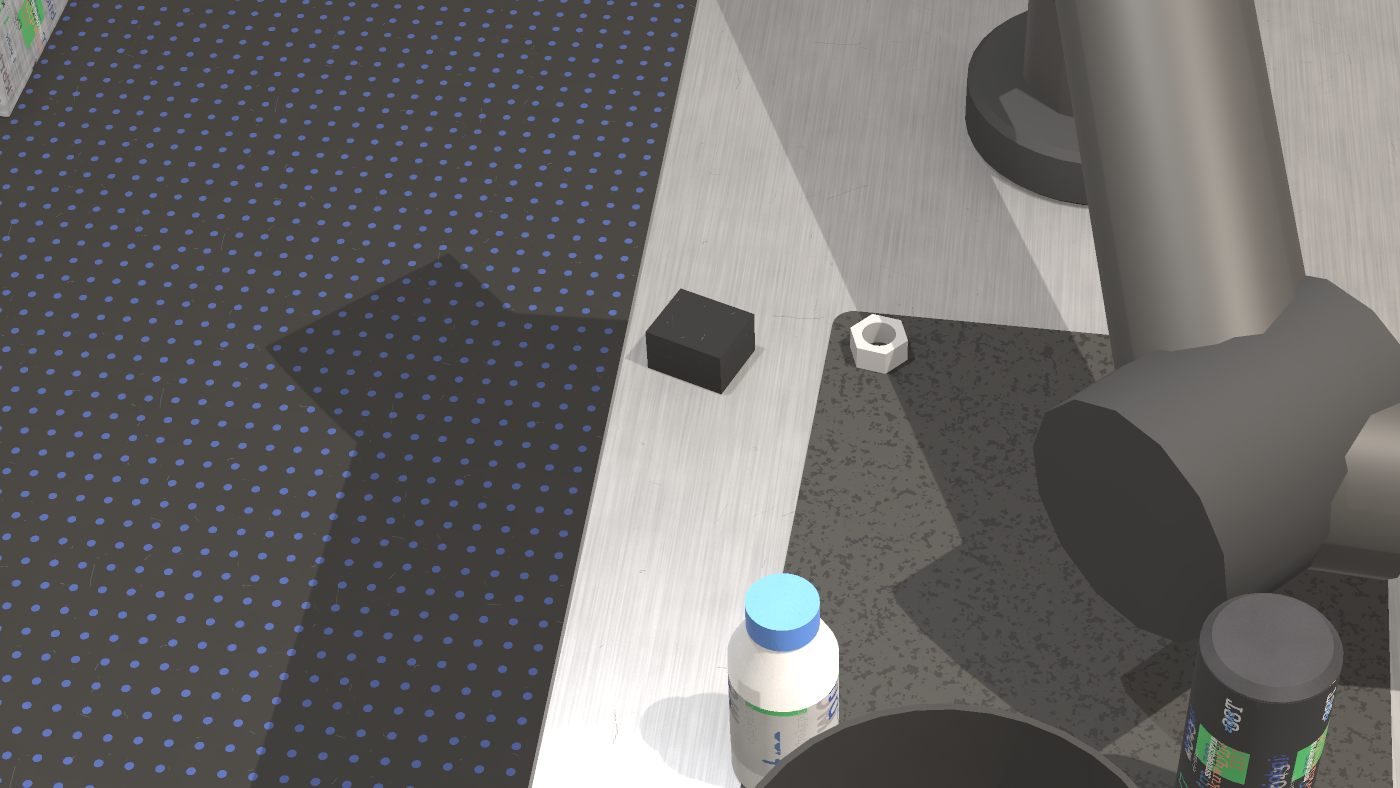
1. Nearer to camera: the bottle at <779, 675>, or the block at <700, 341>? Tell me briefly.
Should be the bottle.
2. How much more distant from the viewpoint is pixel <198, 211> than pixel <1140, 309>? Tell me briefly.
Close to 5 feet.
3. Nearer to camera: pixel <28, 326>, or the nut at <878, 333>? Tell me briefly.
The nut at <878, 333> is nearer.
